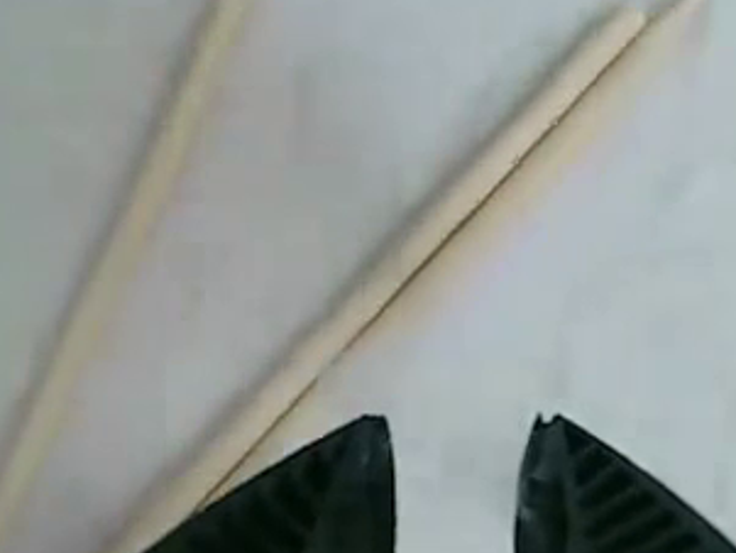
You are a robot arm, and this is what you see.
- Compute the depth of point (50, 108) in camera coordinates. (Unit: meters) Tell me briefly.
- From the viewpoint of this photo, point (50, 108) is 0.230 m away.
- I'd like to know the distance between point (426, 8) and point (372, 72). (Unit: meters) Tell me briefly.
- From point (426, 8) to point (372, 72) it is 0.017 m.
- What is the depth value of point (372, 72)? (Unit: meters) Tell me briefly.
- Point (372, 72) sits 0.226 m from the camera.
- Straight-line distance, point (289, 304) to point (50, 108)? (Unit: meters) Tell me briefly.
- Point (289, 304) and point (50, 108) are 0.063 m apart.
